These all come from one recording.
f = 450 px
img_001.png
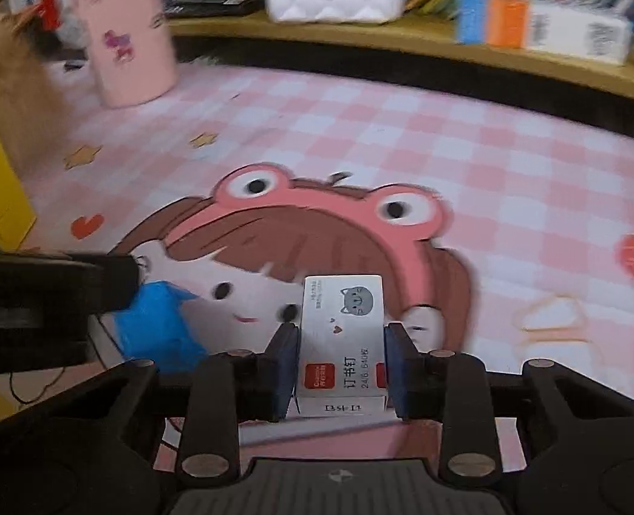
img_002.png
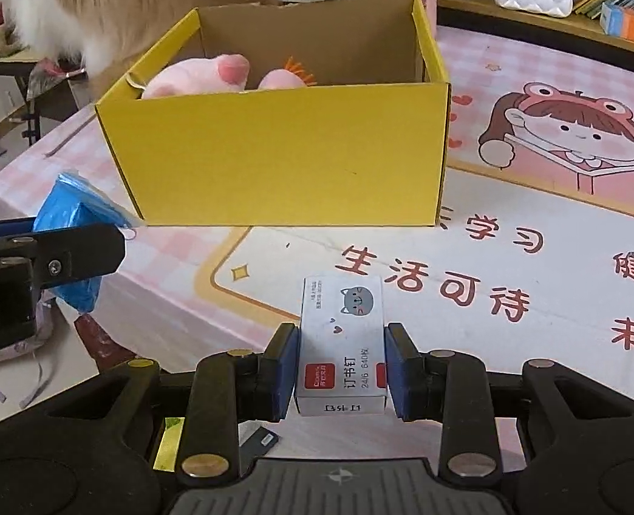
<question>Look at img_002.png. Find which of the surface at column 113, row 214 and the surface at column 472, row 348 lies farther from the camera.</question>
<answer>surface at column 472, row 348</answer>
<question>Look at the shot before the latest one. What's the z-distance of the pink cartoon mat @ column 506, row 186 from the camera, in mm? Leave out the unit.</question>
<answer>252</answer>
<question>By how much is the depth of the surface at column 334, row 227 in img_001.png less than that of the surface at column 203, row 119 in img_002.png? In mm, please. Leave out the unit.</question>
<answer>37</answer>
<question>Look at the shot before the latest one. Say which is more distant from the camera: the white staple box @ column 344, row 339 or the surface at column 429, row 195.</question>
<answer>surface at column 429, row 195</answer>
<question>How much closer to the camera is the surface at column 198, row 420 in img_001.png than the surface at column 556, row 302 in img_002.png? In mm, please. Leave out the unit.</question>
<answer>202</answer>
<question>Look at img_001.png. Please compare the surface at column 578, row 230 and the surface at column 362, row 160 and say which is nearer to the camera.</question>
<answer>surface at column 578, row 230</answer>
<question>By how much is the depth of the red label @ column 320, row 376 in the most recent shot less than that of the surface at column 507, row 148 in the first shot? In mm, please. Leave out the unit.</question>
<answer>149</answer>
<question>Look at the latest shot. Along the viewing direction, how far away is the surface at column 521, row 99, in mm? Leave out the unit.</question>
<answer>454</answer>
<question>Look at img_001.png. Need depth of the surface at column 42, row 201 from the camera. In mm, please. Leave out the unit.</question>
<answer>291</answer>
